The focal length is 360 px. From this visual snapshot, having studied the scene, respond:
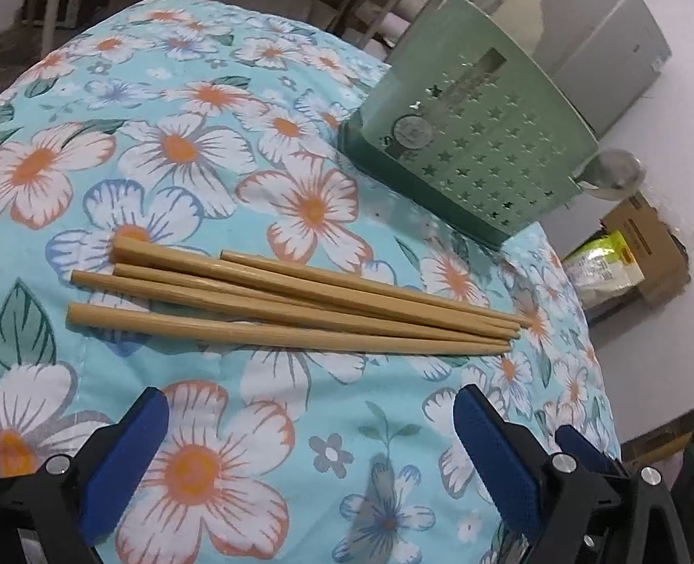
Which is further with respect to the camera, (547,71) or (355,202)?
(547,71)

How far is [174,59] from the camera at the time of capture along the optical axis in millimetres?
207

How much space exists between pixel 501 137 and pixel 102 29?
334mm

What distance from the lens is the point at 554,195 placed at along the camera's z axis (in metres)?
0.250

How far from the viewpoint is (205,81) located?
0.207 meters

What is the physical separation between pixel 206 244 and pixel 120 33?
24.6 centimetres

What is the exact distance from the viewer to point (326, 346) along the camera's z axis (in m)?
0.141

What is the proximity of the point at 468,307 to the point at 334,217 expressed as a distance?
99 millimetres

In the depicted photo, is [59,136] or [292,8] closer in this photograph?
[59,136]

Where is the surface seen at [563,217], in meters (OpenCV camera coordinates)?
(1.433, -0.429, 2.014)

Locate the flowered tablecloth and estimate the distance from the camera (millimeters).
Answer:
(193,475), 90 millimeters

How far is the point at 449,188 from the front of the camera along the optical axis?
0.253 metres

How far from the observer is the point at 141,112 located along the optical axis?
5.91 inches

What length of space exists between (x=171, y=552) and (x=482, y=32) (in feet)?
0.872

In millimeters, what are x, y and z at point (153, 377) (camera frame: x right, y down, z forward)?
(-61, 31, 99)

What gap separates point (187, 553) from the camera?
0.075m

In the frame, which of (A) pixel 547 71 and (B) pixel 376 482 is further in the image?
(A) pixel 547 71

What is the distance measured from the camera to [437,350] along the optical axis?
0.177 metres
